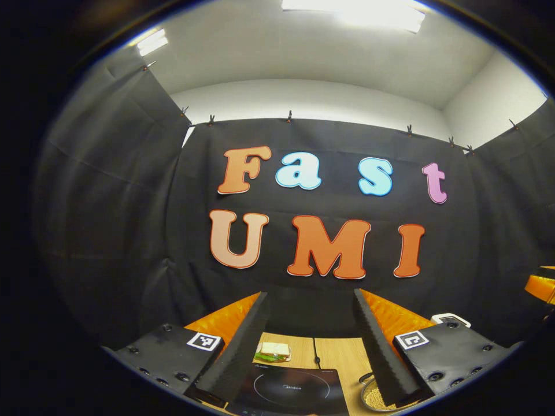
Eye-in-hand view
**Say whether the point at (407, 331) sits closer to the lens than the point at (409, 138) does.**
yes

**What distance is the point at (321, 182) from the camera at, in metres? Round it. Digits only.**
0.82

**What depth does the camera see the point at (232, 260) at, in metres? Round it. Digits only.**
0.77

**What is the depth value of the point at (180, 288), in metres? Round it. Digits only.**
0.75

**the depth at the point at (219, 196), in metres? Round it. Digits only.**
0.90

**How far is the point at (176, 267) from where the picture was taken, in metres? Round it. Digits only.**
0.78

